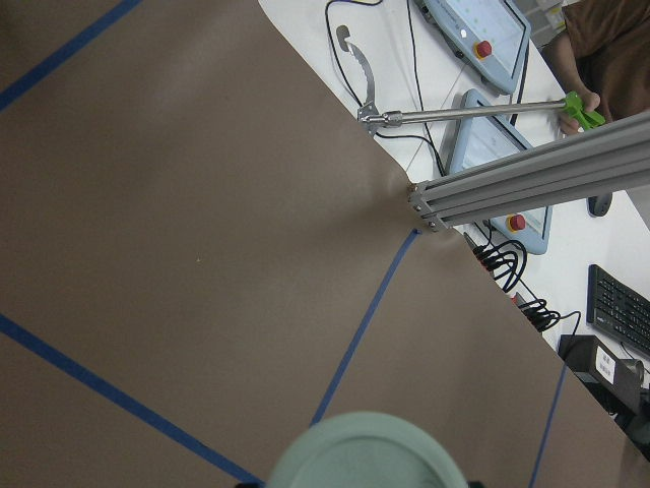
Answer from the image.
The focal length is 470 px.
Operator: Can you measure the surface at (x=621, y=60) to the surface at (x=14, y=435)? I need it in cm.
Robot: 150.2
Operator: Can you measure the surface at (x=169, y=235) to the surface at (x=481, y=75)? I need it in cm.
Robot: 76.8
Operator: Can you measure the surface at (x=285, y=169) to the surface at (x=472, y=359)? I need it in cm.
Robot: 36.8
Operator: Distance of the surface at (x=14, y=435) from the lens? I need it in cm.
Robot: 33.6
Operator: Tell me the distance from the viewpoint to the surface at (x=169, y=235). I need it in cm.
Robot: 42.3
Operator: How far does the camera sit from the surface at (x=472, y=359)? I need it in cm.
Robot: 64.6
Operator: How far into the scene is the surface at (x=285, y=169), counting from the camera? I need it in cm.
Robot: 50.7
